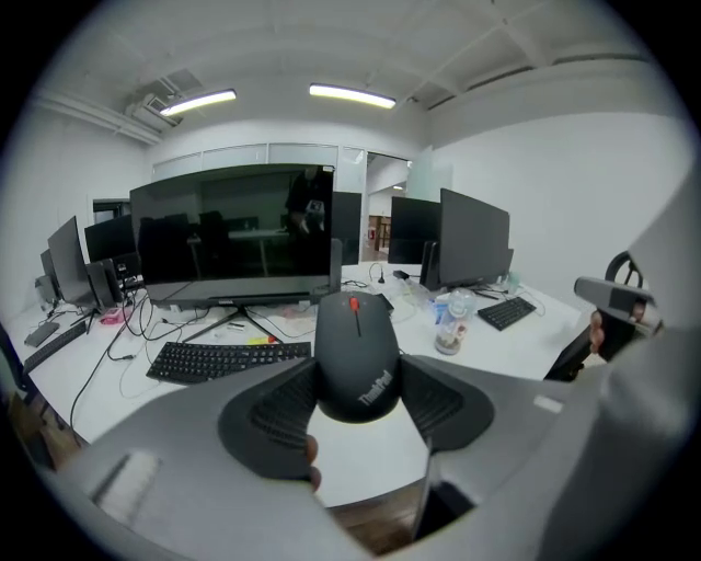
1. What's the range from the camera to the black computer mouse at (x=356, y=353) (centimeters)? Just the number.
8.5
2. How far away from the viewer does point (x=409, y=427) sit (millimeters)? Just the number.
229
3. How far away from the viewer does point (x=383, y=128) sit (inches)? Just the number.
89.3
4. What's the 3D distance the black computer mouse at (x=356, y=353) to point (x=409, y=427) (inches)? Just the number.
11.3
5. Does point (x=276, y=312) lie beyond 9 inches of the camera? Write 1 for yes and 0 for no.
1
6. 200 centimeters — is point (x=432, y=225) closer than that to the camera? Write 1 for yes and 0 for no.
1
